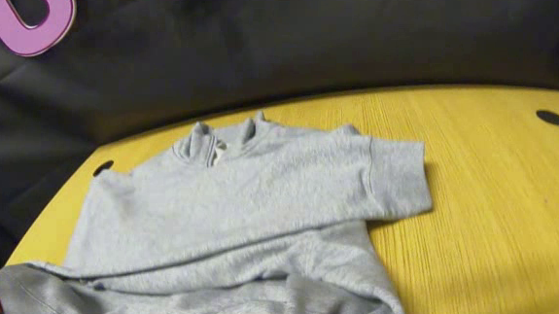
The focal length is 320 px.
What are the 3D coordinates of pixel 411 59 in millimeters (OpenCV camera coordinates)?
(231, -215, 513)

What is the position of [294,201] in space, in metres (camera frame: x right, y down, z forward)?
(0.014, 0.049, 0.301)

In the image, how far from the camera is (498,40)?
447 mm

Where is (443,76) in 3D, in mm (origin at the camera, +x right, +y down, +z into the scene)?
(301, -194, 522)

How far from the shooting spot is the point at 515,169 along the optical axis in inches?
11.69

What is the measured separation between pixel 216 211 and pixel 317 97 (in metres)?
0.360

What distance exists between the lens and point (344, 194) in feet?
0.941

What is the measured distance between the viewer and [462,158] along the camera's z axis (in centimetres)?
33.7

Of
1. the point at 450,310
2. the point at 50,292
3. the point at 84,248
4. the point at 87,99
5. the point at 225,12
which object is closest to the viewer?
the point at 450,310

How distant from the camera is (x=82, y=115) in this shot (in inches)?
24.49

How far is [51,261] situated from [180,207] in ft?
0.832

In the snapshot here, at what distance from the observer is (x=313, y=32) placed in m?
0.507

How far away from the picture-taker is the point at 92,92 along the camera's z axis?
1.928ft

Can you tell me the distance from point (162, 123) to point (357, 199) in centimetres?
51.9

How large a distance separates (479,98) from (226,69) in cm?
46.1

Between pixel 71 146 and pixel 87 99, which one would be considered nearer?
pixel 87 99

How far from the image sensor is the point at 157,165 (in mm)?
476

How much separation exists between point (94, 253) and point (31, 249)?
0.272 meters

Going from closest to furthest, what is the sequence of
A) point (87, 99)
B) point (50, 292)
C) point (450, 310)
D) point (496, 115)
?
1. point (450, 310)
2. point (50, 292)
3. point (496, 115)
4. point (87, 99)

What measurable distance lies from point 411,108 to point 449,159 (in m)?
0.170

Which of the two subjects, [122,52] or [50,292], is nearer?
[50,292]

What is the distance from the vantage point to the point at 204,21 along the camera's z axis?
50.6cm

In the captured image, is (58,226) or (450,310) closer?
(450,310)
